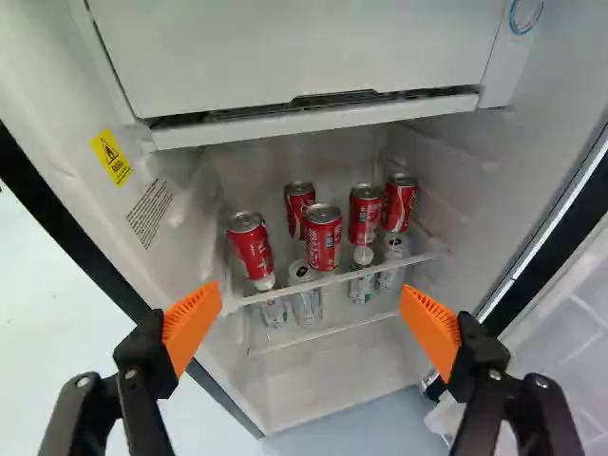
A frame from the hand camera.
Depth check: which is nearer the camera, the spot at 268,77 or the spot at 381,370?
The spot at 268,77.

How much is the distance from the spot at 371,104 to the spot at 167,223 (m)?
About 0.236 m.

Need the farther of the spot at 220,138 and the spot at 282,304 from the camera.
The spot at 282,304.

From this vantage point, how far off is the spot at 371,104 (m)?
About 0.228 m.

